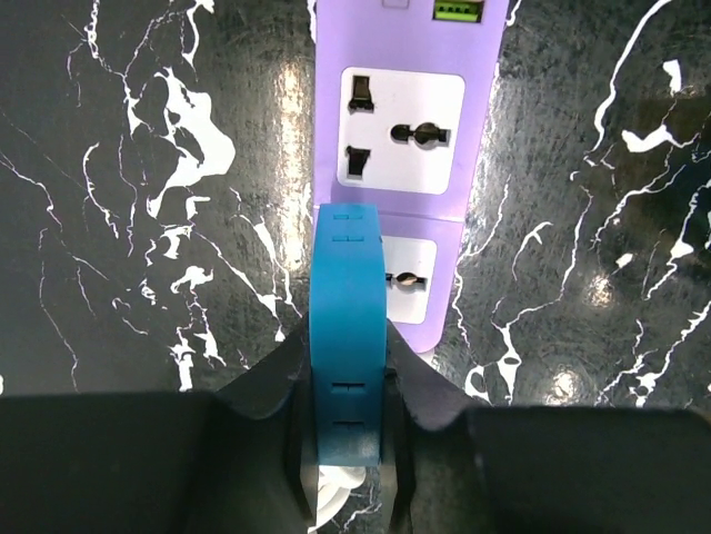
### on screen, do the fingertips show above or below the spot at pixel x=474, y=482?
Above.

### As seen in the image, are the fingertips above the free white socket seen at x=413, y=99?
No.

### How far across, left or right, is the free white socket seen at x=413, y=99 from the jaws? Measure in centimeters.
1.7 centimeters to the right.

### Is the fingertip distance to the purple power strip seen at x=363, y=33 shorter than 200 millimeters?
yes

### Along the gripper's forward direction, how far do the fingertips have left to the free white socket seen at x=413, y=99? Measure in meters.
Approx. 0.028 meters.

